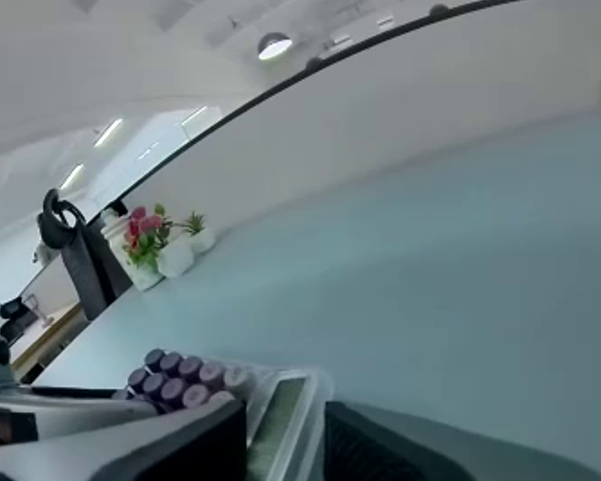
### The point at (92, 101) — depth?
235.0 centimetres

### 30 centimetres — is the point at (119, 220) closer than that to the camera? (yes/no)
no

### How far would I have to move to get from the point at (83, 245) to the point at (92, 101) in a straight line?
276.3 centimetres

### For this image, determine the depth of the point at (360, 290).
24.4 centimetres

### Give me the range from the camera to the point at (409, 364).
15.5 centimetres

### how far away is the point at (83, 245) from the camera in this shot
68.1 centimetres

